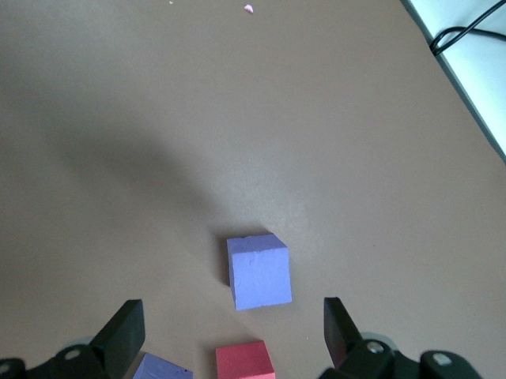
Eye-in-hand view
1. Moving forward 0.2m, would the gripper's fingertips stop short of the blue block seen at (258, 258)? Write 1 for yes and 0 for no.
0
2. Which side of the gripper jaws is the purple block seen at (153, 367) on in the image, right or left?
Left
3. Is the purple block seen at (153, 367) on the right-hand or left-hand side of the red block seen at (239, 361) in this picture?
Left
